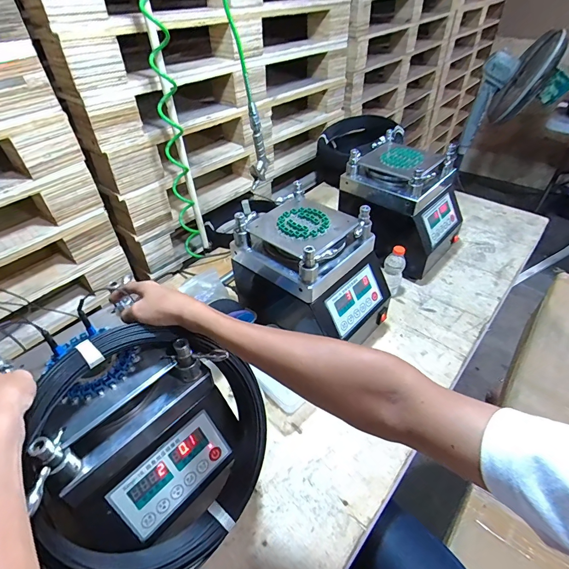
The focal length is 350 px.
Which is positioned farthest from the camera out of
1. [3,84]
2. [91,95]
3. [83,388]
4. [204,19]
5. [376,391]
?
[204,19]

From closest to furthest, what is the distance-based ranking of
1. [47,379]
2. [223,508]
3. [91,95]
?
[47,379]
[223,508]
[91,95]

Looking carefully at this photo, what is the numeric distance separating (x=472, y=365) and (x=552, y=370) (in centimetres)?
79.8

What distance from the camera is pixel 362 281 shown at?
0.741 metres

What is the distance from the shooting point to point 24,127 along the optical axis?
71.5 cm

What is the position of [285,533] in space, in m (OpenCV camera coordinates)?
(0.001, 0.391, 0.550)

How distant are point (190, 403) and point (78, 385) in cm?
14.4

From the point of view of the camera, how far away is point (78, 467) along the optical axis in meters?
0.401

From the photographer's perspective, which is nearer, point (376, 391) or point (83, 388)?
point (376, 391)

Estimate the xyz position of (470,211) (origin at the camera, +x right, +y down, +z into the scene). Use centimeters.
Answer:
(63.8, -25.2, 120.3)

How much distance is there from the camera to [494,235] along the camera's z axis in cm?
112.6

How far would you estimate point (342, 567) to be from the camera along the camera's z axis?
51.6 cm

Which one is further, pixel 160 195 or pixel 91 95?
pixel 160 195

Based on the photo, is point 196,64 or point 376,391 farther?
point 196,64

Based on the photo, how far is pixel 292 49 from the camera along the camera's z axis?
1.188 m

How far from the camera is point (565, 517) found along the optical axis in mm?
215

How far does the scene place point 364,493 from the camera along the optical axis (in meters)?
0.586

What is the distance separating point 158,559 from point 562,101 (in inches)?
102.42

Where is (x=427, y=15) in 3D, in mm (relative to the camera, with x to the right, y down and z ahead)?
(748, -1404, 1829)

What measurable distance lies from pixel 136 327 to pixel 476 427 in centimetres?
38.0

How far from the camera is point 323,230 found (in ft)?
2.241

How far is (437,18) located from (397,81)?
41.3 cm

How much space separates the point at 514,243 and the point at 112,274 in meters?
1.224
